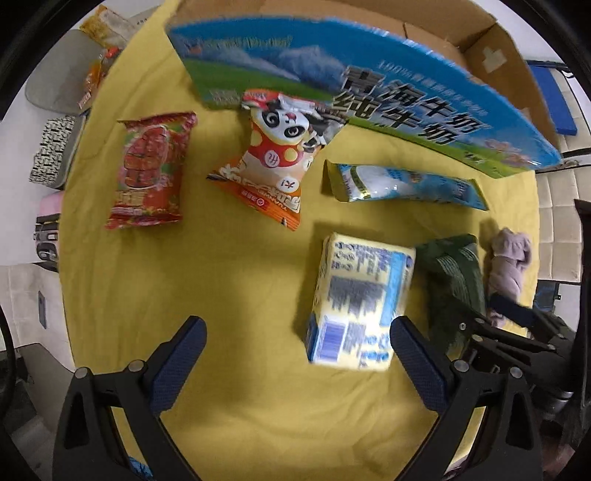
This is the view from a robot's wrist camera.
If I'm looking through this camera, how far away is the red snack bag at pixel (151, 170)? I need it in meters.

approximately 0.135 meters

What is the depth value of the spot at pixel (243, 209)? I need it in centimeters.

approximately 15.2 centimeters

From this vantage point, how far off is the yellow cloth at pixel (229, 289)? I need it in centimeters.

approximately 15.2 centimeters

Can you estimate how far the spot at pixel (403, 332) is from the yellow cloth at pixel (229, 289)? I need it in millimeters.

approximately 114 millimeters

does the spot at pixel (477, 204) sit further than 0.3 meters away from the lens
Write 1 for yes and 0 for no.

0

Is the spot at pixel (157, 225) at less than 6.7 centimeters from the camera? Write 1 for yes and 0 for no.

0

